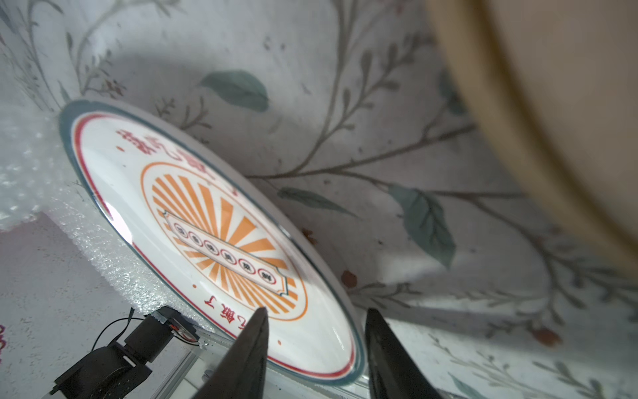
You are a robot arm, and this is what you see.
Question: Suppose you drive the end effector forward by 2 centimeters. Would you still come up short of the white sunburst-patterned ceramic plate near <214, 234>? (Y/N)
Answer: Y.

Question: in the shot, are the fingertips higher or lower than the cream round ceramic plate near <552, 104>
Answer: Lower.

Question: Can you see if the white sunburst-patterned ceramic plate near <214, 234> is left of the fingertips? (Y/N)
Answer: Y.

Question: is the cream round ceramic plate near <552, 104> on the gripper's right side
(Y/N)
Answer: Y.

